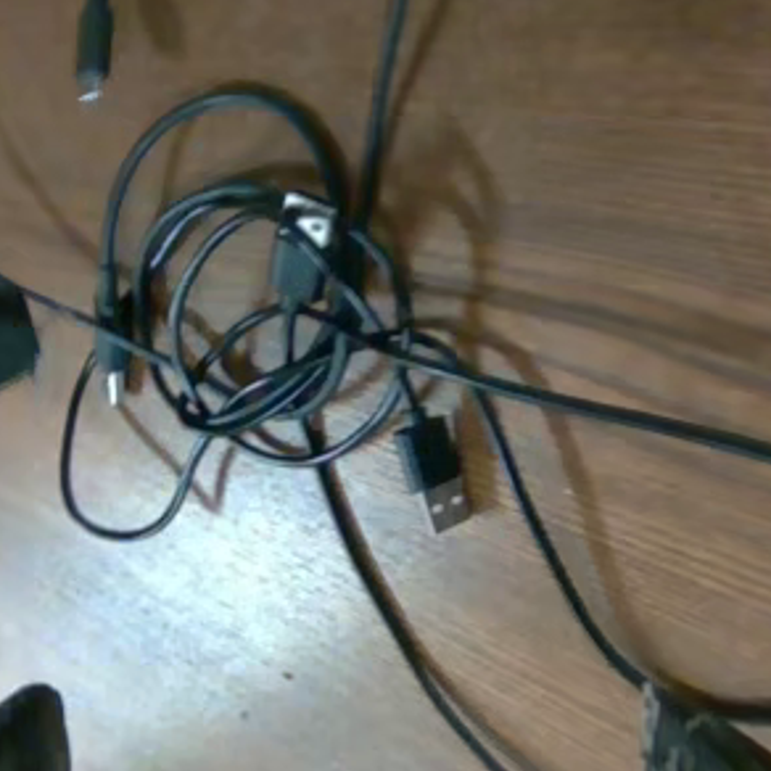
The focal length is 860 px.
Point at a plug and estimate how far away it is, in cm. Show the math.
Position in the image: (421, 439)
Endpoints: (420, 416), (448, 528)
Apparent size = sqrt((448 - 420)**2 + (528 - 416)**2) = 115 px
Real size ~ 3.1 cm
Depth = focal length * real size / apparent size = 860 * 3.1 / 115 = 23.2 cm
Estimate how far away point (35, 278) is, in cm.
33.3
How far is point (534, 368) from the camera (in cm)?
20.8
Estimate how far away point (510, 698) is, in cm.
22.9
